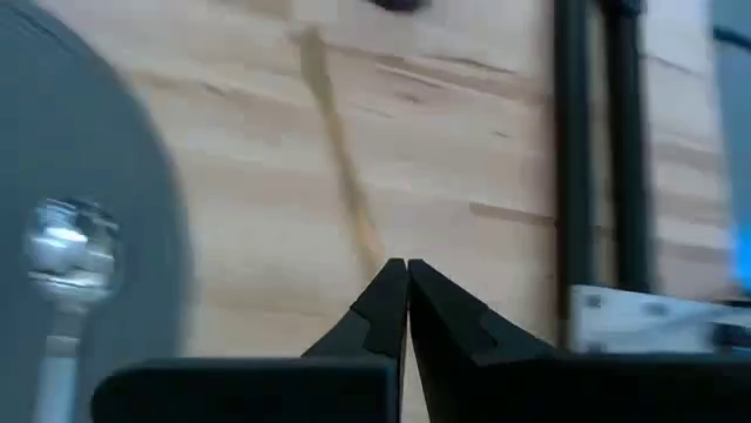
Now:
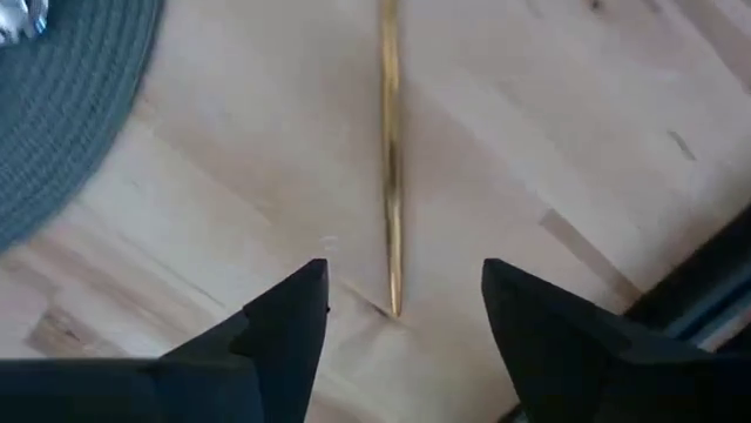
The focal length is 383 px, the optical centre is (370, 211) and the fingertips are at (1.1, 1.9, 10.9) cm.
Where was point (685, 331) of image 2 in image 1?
[584, 222]
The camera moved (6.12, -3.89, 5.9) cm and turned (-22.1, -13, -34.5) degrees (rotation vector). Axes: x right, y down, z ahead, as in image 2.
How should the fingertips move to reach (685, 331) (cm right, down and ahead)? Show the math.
In image 1: (584, 222)
Lens distortion: small
With the camera's turn undone = (584, 222) rotated by (22.1, 13, 34.5) degrees = (703, 240)
Disparity in y = 240 - 331 = -91 px
Pixels from centre = 240 - 211 = 29 px
Depth = (focal length * move down - pixels from centre * move ahead) / disparity = (383 * (-3.89) - 29 * 5.9) / (-91) = (-1489.87 - 171.1) / (-91) = -1660.97 / (-91) = 18.3 cm
Right of the camera ~ 15.3 cm
Down from the camera ~ 5.8 cm
Offset = (right, down, depth) - fingertips = (15.3, 5.8, 18.3) - (1.1, 1.9, 10.9) = (14.2, 3.9, 7.4) cm
Would the fingertips close on that exact spot? no
